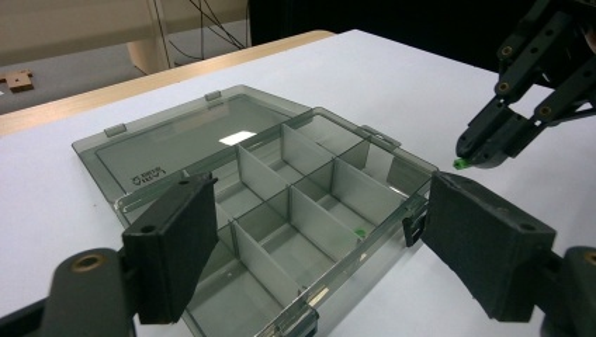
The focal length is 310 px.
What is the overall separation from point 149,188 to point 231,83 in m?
0.25

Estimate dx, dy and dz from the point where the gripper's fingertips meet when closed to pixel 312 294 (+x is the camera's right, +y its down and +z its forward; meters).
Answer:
(-0.002, 0.059, 0.047)

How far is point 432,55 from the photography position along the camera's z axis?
20.90 inches

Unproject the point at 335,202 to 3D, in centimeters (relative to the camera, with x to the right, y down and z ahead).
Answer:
(3.1, 2.9, 25.8)

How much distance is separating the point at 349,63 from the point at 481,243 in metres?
0.46

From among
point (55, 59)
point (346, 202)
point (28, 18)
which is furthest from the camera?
point (55, 59)

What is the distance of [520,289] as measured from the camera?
6.8 centimetres

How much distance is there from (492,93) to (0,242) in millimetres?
564

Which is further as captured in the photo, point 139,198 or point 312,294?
point 139,198

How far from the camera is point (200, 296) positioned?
7.57 inches

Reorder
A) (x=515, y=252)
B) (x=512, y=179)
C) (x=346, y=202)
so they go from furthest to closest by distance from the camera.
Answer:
(x=512, y=179) → (x=346, y=202) → (x=515, y=252)

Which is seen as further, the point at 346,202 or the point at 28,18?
the point at 28,18

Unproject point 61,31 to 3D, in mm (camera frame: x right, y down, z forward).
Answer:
(-1062, -616, 1355)

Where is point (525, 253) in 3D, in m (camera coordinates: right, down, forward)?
(0.049, 0.018, 0.065)

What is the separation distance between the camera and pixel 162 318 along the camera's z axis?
0.07 m

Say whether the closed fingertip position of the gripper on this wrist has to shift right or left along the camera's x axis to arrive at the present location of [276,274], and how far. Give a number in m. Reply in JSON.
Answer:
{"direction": "left", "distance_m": 0.022}

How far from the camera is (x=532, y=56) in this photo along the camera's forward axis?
0.17m

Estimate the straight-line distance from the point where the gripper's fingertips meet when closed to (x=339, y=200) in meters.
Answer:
0.15

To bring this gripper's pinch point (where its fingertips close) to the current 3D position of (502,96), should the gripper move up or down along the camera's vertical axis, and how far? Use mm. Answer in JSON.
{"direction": "up", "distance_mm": 52}

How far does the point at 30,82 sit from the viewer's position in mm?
1841

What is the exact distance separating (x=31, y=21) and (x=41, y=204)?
1.54m

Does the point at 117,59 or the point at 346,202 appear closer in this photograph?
the point at 346,202

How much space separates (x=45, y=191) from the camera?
0.26 metres

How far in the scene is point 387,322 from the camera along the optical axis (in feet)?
0.61

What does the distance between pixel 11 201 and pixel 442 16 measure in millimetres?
1078

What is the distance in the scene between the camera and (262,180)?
0.24 m

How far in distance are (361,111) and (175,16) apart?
1529mm
